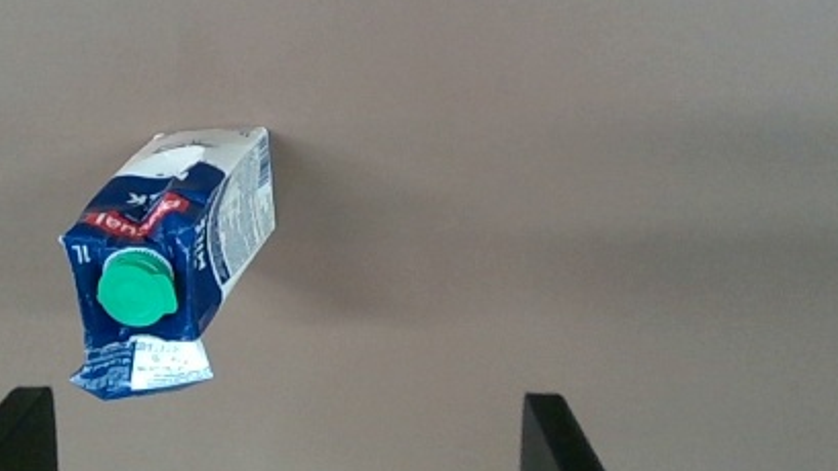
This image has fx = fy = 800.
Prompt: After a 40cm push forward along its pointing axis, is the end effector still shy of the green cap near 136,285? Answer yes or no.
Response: no

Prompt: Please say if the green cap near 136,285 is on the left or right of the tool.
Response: The green cap near 136,285? left.

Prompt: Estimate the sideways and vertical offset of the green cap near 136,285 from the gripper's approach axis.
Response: Move 7.7cm to the left and 2.8cm down.

